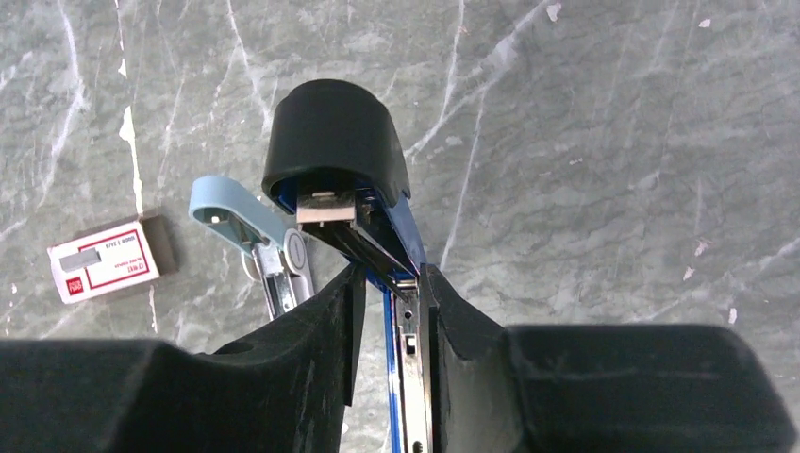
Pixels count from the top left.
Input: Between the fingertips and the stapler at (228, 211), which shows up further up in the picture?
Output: the stapler at (228, 211)
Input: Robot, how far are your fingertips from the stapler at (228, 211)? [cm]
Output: 8.3
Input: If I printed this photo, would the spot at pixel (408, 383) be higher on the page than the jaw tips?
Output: no
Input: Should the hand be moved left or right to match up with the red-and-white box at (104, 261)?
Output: left
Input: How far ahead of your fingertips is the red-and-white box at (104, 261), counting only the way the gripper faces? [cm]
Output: 5.8
